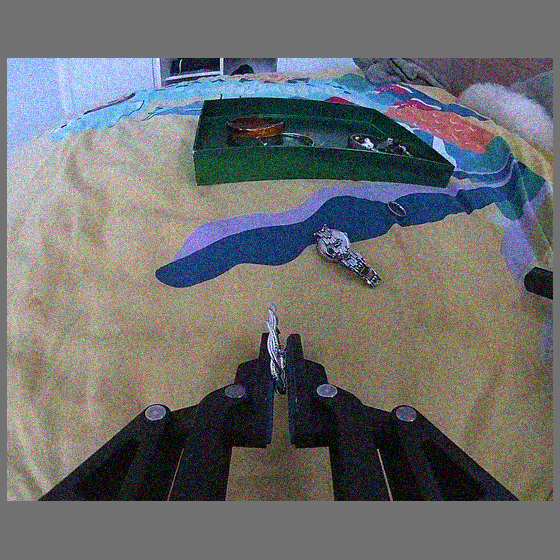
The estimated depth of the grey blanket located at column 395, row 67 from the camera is 57.0 centimetres.
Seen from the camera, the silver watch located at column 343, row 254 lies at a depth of 16.4 centimetres.
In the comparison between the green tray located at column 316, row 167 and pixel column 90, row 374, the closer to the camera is pixel column 90, row 374.
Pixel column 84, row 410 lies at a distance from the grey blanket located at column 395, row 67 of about 103.6 centimetres.
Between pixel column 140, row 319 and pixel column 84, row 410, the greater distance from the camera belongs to pixel column 140, row 319.
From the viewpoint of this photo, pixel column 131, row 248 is 16.5 centimetres away.
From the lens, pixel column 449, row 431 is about 9.9 centimetres away.
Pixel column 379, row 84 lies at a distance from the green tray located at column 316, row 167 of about 73.0 centimetres.
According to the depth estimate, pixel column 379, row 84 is 61.6 centimetres from the camera.
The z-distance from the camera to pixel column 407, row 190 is 24.0 centimetres.
